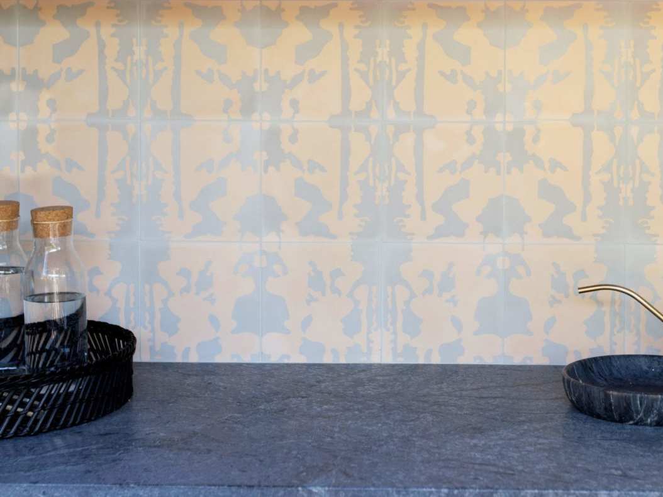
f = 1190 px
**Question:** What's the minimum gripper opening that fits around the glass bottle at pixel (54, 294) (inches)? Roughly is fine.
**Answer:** Something like 3 inches.

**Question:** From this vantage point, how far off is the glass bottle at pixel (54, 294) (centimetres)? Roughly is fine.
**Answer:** 178 centimetres.

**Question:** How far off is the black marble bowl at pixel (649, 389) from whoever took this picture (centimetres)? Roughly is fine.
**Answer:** 186 centimetres from the camera.

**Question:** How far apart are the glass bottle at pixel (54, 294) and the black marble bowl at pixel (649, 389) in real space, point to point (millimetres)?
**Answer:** Just about 918 millimetres.

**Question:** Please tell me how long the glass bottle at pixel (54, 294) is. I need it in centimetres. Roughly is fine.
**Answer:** Looks like 24 centimetres.

